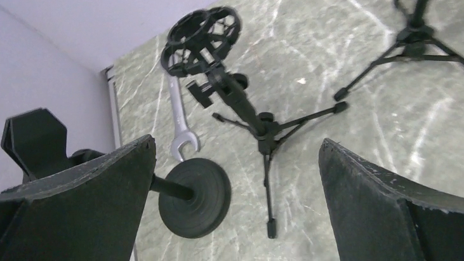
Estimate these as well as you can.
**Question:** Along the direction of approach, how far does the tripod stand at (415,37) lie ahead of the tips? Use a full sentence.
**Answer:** Only counting the approach direction, the tripod stand at (415,37) is forward of the fingertip plane by 7.4 inches.

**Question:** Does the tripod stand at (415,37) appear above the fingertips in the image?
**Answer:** Yes.

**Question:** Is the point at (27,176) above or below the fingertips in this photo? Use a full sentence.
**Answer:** The point at (27,176) appears below the fingertips in the photo.

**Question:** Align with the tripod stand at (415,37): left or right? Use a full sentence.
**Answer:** For alignment with the tripod stand at (415,37), the direction of travel is right.

